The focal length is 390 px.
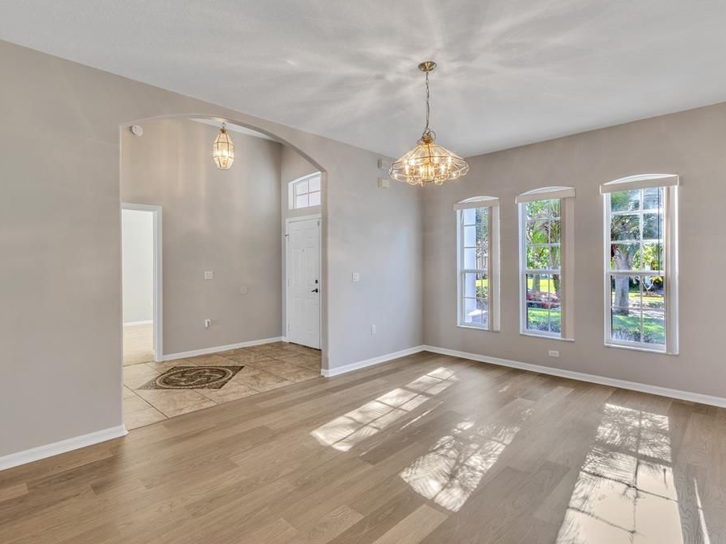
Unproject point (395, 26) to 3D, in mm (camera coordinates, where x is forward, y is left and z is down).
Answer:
(2536, -212, -1616)

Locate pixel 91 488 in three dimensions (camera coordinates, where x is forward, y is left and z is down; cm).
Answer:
(247, 173, 138)

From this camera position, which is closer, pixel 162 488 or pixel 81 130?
pixel 162 488

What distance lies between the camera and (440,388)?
4373 millimetres

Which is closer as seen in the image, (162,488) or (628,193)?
(162,488)

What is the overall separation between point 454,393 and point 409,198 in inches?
121

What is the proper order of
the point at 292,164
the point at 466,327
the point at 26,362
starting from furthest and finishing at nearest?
1. the point at 292,164
2. the point at 466,327
3. the point at 26,362

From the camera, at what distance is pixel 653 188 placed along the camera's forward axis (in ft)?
13.7

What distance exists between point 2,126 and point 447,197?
4991 mm

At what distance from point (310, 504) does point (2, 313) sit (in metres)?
2.52

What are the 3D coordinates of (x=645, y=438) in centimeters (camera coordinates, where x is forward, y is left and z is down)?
(310, -227, 134)

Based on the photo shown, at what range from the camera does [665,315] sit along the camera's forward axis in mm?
4083

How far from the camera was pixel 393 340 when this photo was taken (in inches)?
226

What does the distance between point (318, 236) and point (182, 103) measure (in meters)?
3.02

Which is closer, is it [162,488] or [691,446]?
[162,488]

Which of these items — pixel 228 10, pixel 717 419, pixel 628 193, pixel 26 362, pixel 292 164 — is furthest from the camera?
pixel 292 164

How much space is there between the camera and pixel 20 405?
2778 millimetres

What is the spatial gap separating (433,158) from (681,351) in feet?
11.0

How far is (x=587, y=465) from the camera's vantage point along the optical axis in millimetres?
2710

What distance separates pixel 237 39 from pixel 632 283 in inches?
181

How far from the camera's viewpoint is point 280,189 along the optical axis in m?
6.97

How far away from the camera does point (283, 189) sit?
6.94m

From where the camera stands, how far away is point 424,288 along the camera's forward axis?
6.24 metres
